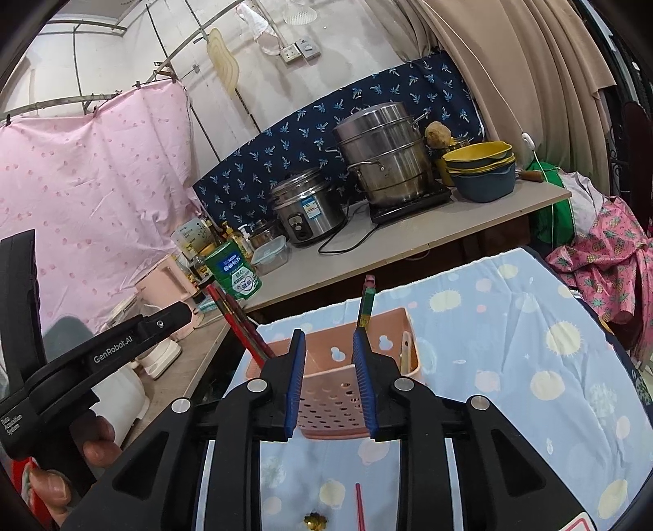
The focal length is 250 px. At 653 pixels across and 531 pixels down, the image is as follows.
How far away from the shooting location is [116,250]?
2.269 ft

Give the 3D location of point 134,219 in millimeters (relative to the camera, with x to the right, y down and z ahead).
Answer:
(-814, -232, 819)

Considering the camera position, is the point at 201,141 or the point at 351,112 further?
the point at 201,141

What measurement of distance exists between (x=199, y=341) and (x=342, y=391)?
1.843 ft

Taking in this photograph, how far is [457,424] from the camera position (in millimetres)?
62

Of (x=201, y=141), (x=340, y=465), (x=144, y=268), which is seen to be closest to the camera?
(x=340, y=465)

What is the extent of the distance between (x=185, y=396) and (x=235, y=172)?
105.2 centimetres

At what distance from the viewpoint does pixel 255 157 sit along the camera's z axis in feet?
3.57

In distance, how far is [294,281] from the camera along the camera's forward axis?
75.9 cm

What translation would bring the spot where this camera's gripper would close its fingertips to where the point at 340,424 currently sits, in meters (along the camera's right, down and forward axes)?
(0.014, 0.148, 0.144)

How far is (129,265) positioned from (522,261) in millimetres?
1201

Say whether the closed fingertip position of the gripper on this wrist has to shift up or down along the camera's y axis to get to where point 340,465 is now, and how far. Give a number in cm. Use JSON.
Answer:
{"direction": "down", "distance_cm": 20.4}

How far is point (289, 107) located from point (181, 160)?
622 millimetres

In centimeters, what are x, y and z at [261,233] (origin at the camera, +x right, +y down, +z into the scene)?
(-30.7, -19.1, 112.5)

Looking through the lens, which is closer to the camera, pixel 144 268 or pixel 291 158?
pixel 144 268

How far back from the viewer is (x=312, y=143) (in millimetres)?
1025

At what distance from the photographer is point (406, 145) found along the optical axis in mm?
672

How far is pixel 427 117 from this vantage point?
875 mm

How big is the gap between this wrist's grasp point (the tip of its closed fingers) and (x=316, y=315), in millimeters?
451

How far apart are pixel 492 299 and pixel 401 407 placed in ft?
1.30

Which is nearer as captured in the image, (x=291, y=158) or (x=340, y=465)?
(x=340, y=465)

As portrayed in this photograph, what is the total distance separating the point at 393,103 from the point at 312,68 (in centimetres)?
62.3

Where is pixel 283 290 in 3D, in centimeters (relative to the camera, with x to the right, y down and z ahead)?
(-13.1, 4.7, 74.2)

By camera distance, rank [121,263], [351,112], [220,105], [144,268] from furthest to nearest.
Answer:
[220,105] > [351,112] > [144,268] > [121,263]

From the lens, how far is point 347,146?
2.399 feet

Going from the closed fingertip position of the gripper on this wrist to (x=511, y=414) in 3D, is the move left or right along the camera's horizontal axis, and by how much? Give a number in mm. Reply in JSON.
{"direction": "right", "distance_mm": 211}

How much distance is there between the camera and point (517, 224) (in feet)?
2.04
